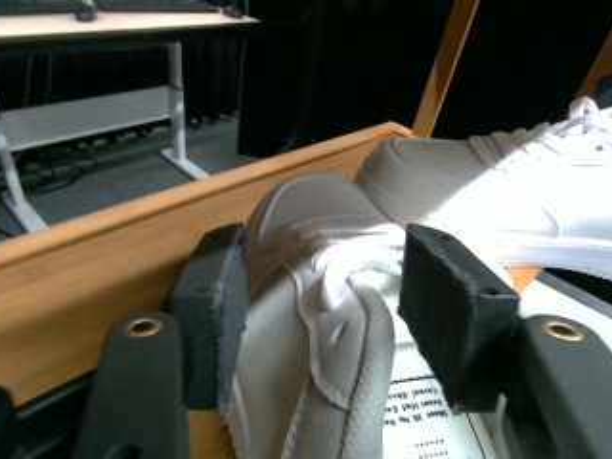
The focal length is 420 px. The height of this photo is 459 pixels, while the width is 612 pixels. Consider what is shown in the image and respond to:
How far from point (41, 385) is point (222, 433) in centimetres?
8.5

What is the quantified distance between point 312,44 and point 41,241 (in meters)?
1.407

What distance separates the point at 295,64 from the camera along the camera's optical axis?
5.144 feet

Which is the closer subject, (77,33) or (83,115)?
(77,33)

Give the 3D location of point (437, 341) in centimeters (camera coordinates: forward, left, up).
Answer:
(8.5, -2.6, -2.3)

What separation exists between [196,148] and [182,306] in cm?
238.5

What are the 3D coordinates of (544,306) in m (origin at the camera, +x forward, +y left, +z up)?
(0.547, -0.307, -0.100)

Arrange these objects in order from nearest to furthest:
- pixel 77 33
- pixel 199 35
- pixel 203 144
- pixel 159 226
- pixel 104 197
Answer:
pixel 159 226
pixel 77 33
pixel 199 35
pixel 104 197
pixel 203 144

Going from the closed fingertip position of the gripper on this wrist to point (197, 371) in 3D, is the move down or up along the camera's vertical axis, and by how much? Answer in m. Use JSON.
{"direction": "down", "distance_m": 0.018}

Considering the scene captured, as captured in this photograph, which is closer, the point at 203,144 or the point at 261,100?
the point at 261,100

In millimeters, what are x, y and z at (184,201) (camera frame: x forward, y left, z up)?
(305, 90, 21)

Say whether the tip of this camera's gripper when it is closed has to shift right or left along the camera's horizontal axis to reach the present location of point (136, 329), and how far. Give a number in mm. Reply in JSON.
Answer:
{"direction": "left", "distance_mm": 33}

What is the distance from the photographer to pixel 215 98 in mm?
2545

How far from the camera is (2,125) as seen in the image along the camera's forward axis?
4.961 feet

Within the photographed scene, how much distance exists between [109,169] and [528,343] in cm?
227.0

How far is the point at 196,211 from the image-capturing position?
0.988 ft

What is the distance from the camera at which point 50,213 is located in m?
1.741

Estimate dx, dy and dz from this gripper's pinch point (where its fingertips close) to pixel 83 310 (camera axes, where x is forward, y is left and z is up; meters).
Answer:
(0.103, 0.124, -0.036)

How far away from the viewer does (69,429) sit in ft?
0.201

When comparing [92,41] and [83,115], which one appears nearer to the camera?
[92,41]

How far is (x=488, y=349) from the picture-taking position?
7.3 centimetres

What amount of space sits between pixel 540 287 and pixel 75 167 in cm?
211.9

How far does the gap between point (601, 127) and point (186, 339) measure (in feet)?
0.941

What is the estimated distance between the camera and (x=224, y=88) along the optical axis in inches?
100.54

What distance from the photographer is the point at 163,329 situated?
0.219 ft

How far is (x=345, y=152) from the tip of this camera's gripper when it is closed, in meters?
0.317

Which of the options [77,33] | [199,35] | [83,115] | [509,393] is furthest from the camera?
[83,115]
